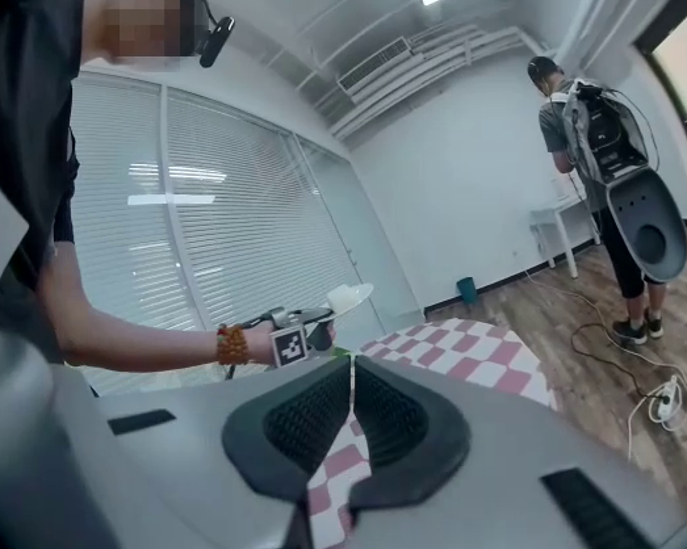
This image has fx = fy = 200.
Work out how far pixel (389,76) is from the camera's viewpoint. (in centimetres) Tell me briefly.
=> Around 159 centimetres.
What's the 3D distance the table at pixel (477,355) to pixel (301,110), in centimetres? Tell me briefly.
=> Just about 257 centimetres.
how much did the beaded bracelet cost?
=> i can't tell what the bracelet cost from a photo.
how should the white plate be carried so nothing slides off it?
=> keep it level and move slowly
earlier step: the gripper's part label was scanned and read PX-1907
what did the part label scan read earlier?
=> PX-1907
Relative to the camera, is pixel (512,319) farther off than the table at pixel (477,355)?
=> Yes
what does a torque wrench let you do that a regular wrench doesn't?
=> it lets you tighten a bolt to a specific torque so it's not too loose or too tight.
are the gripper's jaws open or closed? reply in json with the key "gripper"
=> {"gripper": "closed"}
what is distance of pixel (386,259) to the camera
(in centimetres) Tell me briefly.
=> I'd estimate 213 centimetres.
